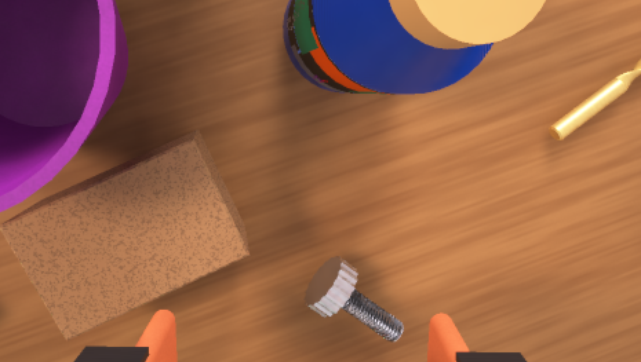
please estimate depth for the box located at (128, 234)
Use cm. Return JSON.

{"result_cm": 16.4}

How far is the box located at (128, 234) away from the surface at (313, 119)? Use cm. Return JSON.

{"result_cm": 8.7}

how far away is the surface at (313, 119) from the camera in this shot
Use cm. Return JSON.

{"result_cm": 21.2}

